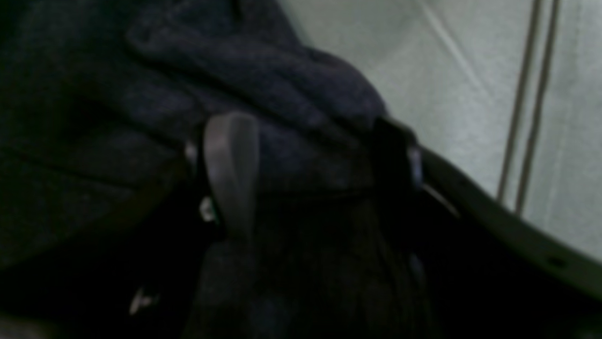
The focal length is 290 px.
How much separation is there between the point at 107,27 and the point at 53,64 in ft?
0.085

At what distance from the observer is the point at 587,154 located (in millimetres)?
110

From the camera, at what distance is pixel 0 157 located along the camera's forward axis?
0.392 ft

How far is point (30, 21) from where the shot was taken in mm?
121

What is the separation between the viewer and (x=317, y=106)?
0.107m

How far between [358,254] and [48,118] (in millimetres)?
131

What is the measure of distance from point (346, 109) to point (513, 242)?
0.214ft

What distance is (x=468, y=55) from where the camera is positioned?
115mm

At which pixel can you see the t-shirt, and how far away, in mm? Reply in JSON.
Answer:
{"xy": [302, 128], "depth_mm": 108}

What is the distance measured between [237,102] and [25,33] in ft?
0.308

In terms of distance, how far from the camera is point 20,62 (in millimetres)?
121

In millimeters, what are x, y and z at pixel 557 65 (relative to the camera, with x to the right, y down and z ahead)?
(103, -41, 111)

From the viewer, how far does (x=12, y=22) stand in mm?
122

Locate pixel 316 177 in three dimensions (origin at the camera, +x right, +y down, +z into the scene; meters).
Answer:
(0.006, 0.003, 0.106)

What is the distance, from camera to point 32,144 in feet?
0.390

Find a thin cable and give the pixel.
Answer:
(536, 116)
